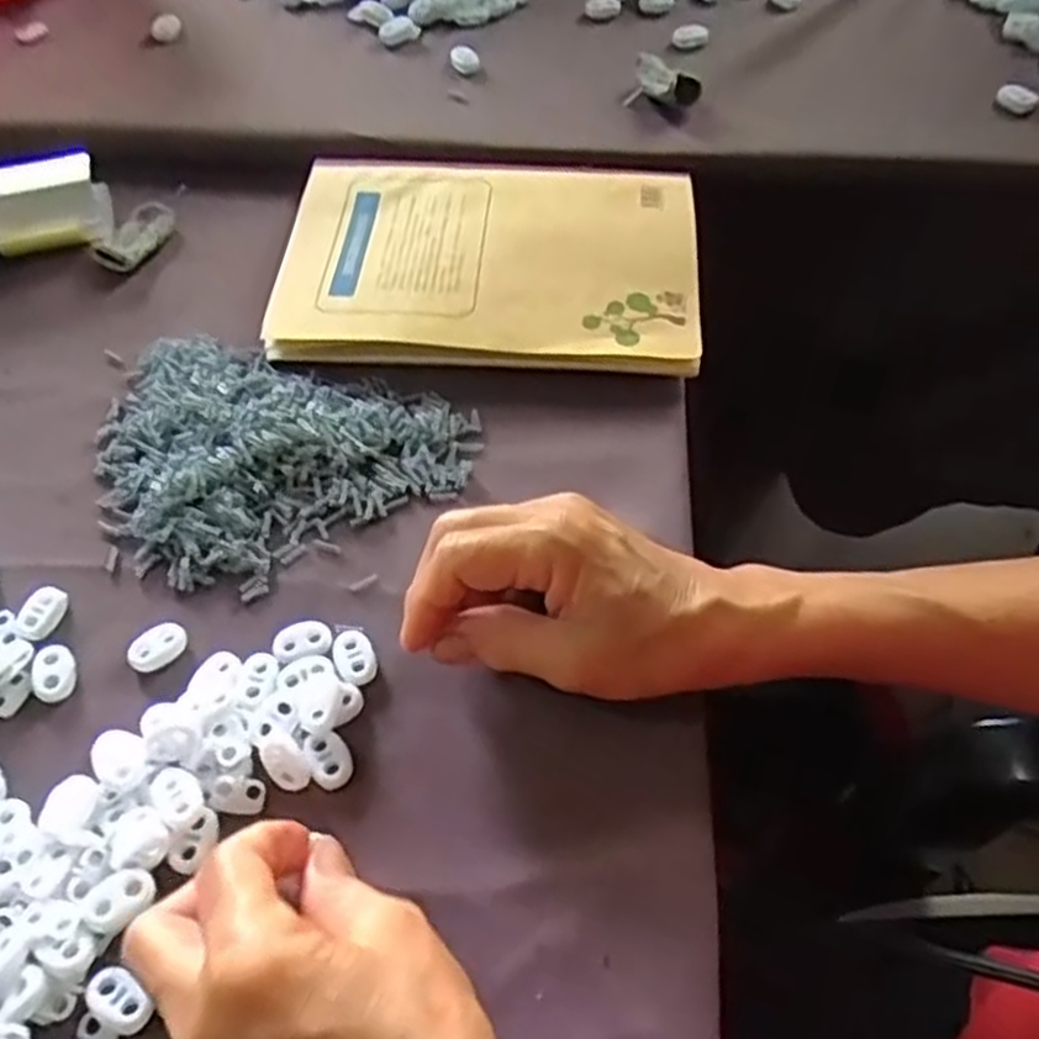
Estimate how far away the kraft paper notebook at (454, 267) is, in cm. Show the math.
Opposite edges: (278, 267), (699, 283)
Real span ≈ 21.3 cm
Span in pixels = √((699 - 278)² + (283 - 267)²) = 421 px
Focal length ≈ 890 px
Distance from the camera = focal length × real span / span in pixels = 890 × 21.3 / 421 = 45.0 cm
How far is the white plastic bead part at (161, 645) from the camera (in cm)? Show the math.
Opposite edges: (130, 667), (185, 630)
Real span ≈ 2.6 cm
Span in pixels = √((185 - 130)² + (667 - 630)²) = 66 px
Distance from the camera = focal length × real span / span in pixels = 890 × 2.6 / 66 = 35.1 cm
